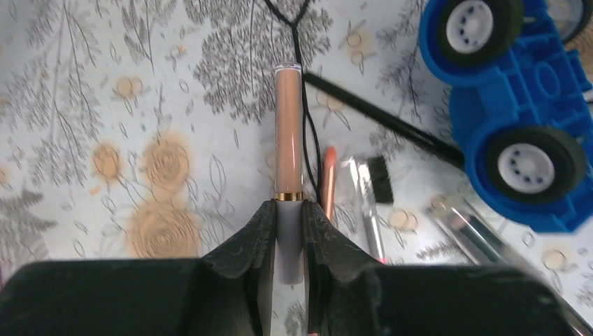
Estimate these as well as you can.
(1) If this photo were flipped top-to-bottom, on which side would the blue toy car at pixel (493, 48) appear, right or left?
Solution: Right
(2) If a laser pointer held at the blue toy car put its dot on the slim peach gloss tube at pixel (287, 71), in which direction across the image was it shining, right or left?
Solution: Left
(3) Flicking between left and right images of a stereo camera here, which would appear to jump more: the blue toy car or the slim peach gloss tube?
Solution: The blue toy car
